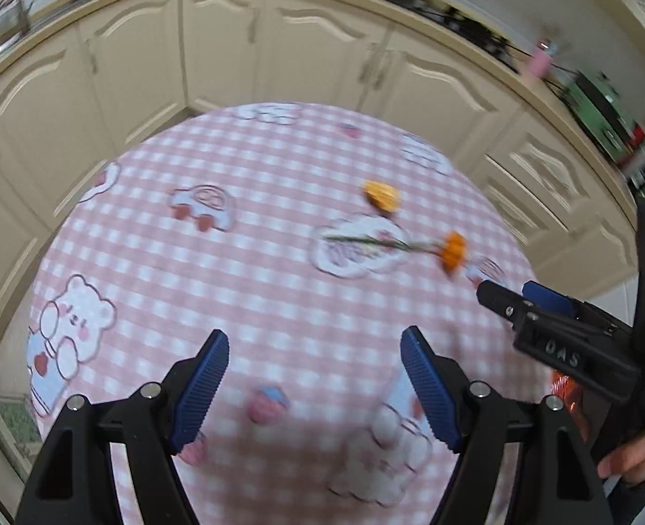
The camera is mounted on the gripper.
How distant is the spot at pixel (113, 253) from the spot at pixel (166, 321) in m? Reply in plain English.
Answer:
The spot at pixel (166, 321) and the spot at pixel (113, 253) are 0.082 m apart.
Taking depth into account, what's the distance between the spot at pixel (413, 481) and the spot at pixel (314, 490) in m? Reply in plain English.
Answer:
The vector from the spot at pixel (413, 481) to the spot at pixel (314, 490) has a length of 0.083 m.
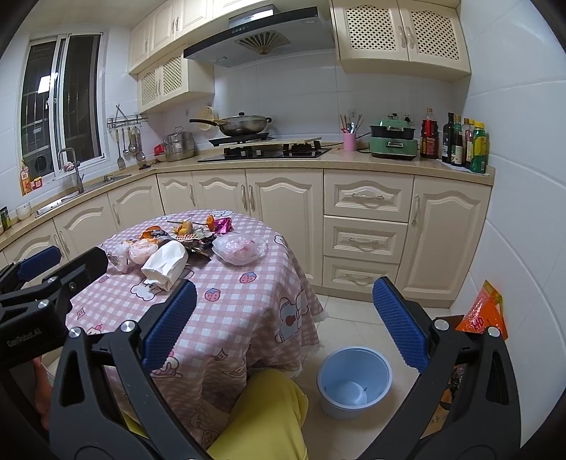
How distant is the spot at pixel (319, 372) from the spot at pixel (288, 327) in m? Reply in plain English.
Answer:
The spot at pixel (288, 327) and the spot at pixel (319, 372) are 0.375 m apart.
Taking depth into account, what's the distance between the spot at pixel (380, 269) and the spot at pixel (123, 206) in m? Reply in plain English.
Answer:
The vector from the spot at pixel (380, 269) to the spot at pixel (123, 206) has a length of 1.587 m.
